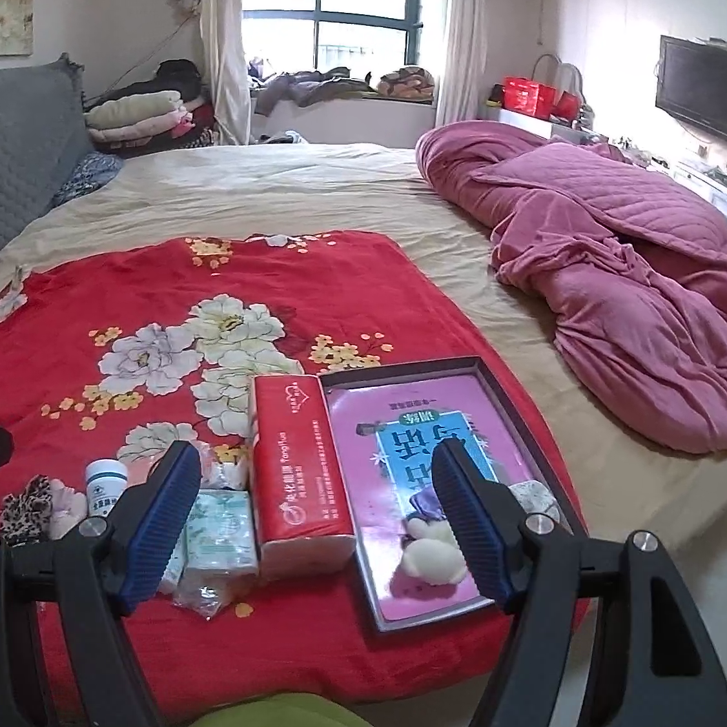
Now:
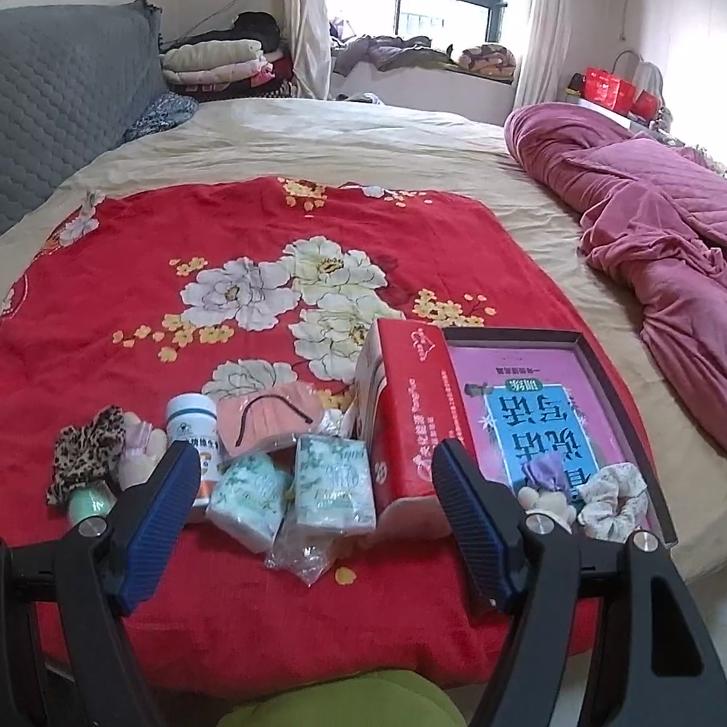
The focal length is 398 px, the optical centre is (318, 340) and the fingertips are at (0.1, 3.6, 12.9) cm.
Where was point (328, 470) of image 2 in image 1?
[212, 520]
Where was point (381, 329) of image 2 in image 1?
[258, 387]
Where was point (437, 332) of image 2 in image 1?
[314, 382]
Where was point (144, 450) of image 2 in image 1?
[68, 512]
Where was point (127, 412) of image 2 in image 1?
[53, 480]
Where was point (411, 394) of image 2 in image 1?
[281, 447]
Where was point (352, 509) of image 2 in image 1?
[235, 552]
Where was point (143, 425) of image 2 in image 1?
[66, 490]
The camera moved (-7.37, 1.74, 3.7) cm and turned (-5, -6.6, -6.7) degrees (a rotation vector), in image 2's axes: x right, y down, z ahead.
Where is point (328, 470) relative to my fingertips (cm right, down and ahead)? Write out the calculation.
Same point in image 1: (212, 520)
Lens distortion: too large to triangulate
Estimated depth ~ 27.5 cm
Right of the camera ~ 0.7 cm
Down from the camera ~ 9.3 cm
Offset = (right, down, depth) - fingertips = (0.7, 9.3, 27.5) - (0.1, 3.6, 12.9) = (0.6, 5.7, 14.6) cm
Between the fingers? no
